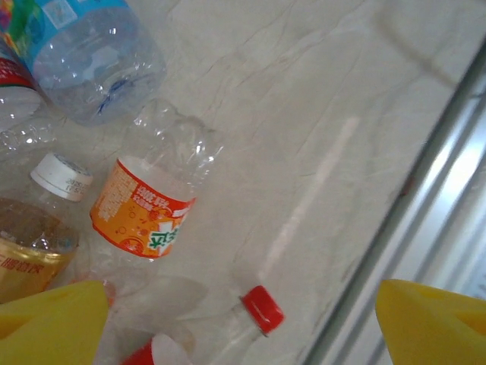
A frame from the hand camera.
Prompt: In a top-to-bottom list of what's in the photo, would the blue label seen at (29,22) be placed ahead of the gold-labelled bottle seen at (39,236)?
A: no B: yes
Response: B: yes

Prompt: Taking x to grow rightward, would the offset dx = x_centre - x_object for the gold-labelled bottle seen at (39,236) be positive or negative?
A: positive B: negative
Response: A: positive

